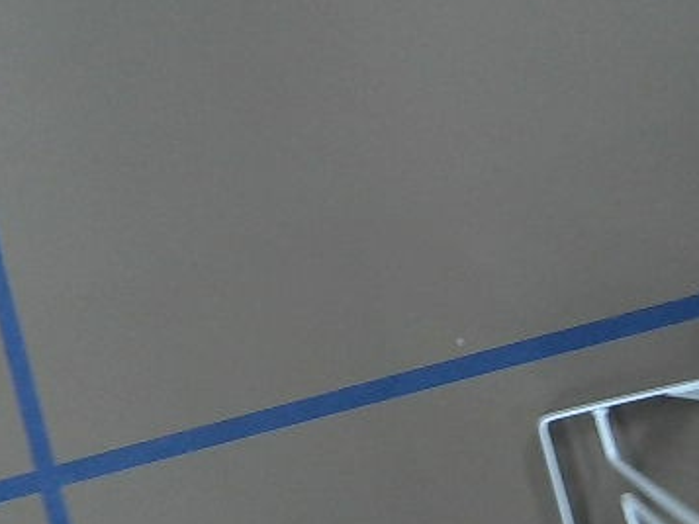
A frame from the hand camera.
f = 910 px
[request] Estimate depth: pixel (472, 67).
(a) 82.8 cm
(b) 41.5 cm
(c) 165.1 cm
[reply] b
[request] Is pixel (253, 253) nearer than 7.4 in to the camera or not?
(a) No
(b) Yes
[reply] a
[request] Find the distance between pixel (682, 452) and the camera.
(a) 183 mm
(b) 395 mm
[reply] b
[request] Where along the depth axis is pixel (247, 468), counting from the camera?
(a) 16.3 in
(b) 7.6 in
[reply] a
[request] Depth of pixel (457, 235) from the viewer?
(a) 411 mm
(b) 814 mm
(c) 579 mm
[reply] a
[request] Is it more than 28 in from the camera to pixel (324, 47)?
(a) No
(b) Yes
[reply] a
